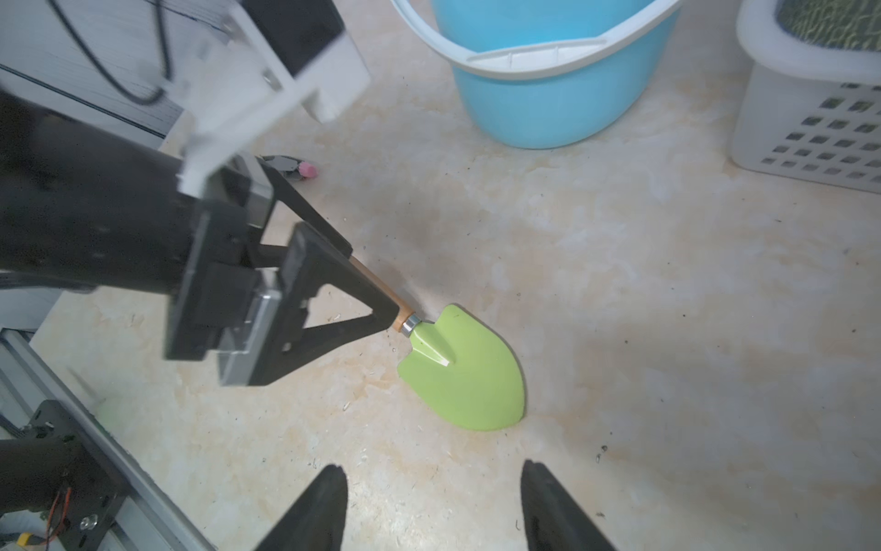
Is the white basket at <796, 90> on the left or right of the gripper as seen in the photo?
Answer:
Right
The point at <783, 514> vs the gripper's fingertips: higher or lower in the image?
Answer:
Lower
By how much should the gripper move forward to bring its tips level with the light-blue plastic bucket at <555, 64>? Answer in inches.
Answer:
6.0 in
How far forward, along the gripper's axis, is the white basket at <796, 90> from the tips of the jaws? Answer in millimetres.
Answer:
120 mm
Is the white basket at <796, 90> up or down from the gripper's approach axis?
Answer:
Up
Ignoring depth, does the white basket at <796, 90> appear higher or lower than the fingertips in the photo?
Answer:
Higher
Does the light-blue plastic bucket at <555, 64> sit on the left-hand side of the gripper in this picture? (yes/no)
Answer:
No
